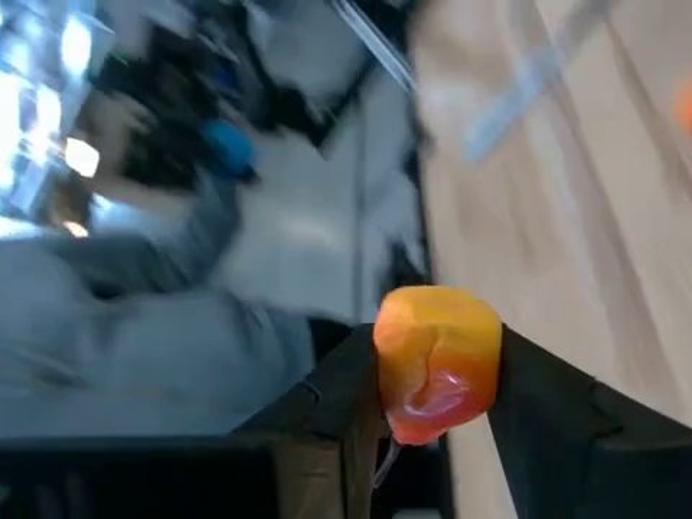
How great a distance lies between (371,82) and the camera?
0.747 meters

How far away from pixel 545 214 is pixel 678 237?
103mm

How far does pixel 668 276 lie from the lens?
0.237 m

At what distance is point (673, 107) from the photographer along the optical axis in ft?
0.855

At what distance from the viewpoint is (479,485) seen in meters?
0.325

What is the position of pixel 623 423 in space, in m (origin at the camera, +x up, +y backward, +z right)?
(-0.021, -0.057, 0.036)

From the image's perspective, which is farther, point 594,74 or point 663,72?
point 594,74

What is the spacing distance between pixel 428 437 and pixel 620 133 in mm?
279

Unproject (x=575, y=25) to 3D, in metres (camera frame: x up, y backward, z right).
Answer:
(0.185, -0.351, 0.181)

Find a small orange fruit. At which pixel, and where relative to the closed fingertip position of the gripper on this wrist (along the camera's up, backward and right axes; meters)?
[437, 359], offset (0.000, 0.019, -0.001)

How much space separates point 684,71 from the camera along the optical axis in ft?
0.852

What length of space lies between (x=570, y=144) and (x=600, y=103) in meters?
0.034

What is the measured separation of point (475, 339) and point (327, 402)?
3.6 centimetres

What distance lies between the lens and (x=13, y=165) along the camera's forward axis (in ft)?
11.540

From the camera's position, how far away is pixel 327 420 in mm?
62

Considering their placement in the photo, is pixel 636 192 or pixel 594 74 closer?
pixel 636 192

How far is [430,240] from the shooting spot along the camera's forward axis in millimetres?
475

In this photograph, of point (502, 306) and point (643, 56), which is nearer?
point (643, 56)
